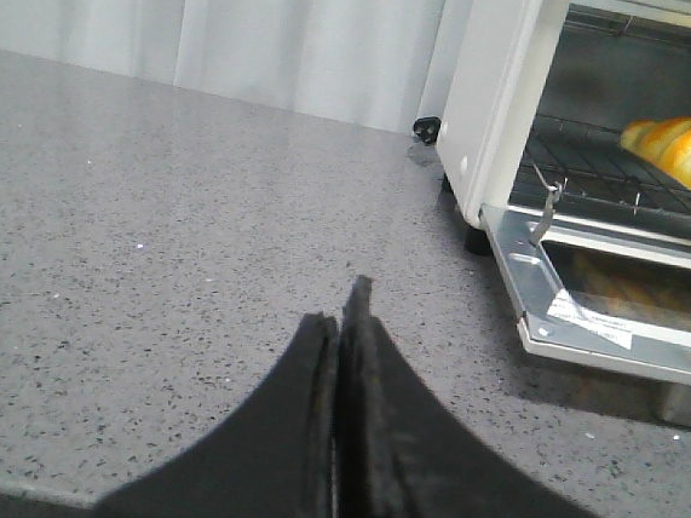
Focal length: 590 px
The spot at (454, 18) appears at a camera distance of seventy-one centimetres.
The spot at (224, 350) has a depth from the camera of twenty-seven centimetres.
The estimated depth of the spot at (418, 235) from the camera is forty-five centimetres.
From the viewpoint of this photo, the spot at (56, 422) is twenty-two centimetres away.
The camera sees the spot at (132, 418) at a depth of twenty-two centimetres.
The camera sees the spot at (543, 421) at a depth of twenty-seven centimetres.
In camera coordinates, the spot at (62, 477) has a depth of twenty centimetres.
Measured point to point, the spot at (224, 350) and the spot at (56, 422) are seven centimetres apart.
